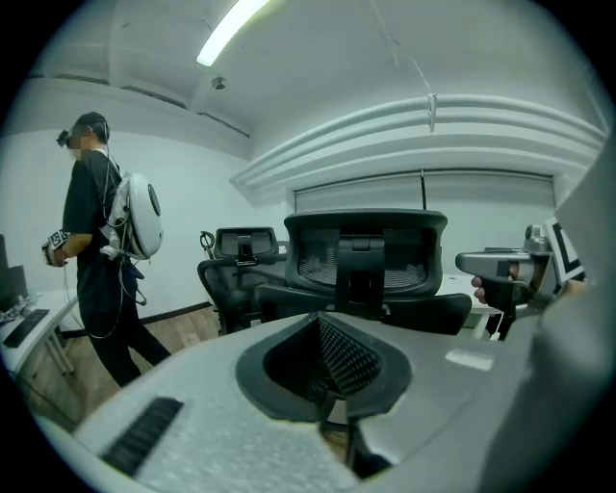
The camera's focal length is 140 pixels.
[request] Identify whichever of pixel (352, 207) and pixel (281, 291) lies farther from the camera. Tell me briefly.
[reply] Comparing pixel (352, 207) with pixel (281, 291), the object at greater depth is pixel (352, 207).
[request] Quick one: how much further out is pixel (331, 114) than pixel (228, 275)? Tell me briefly.
[reply] Compared with pixel (228, 275), pixel (331, 114) is farther from the lens by 791 mm.
[request] So which is further, pixel (322, 230) or pixel (372, 216)? Tell me briefly.
[reply] Depth comparison of pixel (322, 230) and pixel (372, 216): the farther is pixel (322, 230).
[request] From where this photo was taken, how far away is pixel (226, 195)? Tell me briefly.
[reply] The distance between the lens and pixel (226, 195) is 2023 mm.
